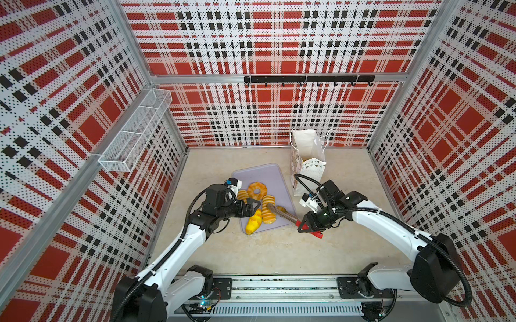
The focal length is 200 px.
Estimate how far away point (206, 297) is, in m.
0.711
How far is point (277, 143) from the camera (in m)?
1.282
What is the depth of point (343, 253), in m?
0.853
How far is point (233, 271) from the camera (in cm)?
79.5
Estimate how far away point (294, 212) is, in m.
0.946
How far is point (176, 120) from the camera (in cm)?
111.1
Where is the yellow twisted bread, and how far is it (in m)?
(255, 221), 0.886 m
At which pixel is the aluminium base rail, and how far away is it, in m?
(256, 299), 0.737 m
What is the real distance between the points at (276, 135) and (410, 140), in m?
0.694
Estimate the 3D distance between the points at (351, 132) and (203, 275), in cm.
107.0
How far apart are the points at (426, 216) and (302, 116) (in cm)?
75.1
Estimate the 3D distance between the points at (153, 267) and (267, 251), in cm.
49.0
